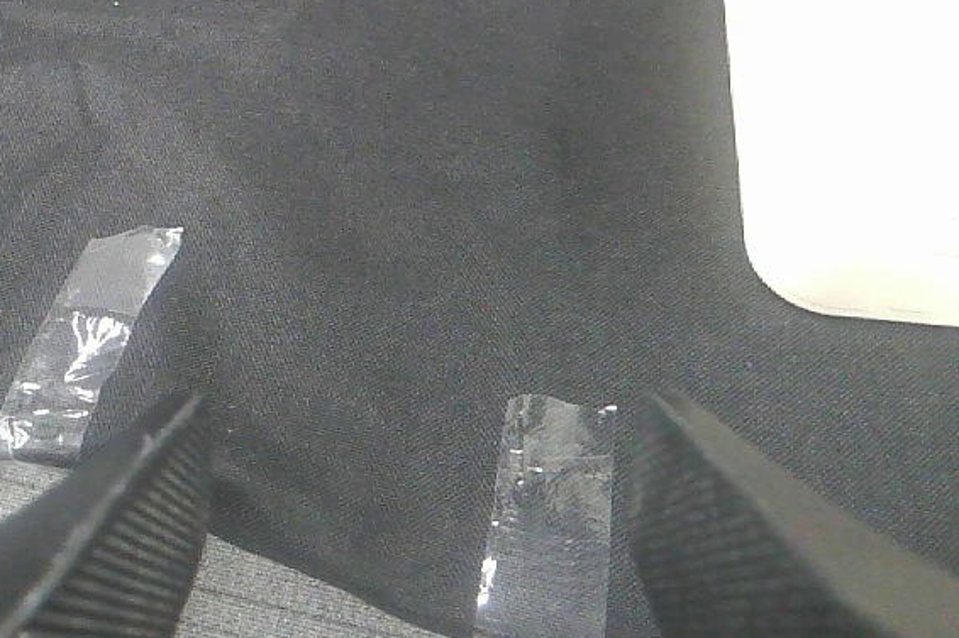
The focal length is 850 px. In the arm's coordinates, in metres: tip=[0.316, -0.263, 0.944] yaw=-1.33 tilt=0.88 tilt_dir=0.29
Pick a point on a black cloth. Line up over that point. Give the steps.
Black cloth: at (415, 90)
Spot straight below the gripper: (433, 613)
Gap right in the picture ~ -0.006 m
Gap up in the picture ~ 0.251 m
Picture right, in the arm's axes = (cos(yaw), sin(yaw)) = (cos(-1.33), sin(-1.33)) = (0.238, -0.971)
Picture up, in the arm's axes = (-sin(yaw), cos(yaw)) = (0.971, 0.238)
Move = gap right * picture right + gap up * picture up = -0.006 * (0.238, -0.971) + 0.251 * (0.971, 0.238) = (0.242, 0.066) m
Goal = tip + move = (0.316, -0.263) + (0.242, 0.066) = (0.558, -0.197) m
Distance to move = sqrt(0.242**2 + 0.066**2) = 0.251 m
Lined up before moving (within 0.02 m)? 0.251 >= 0.02, so no
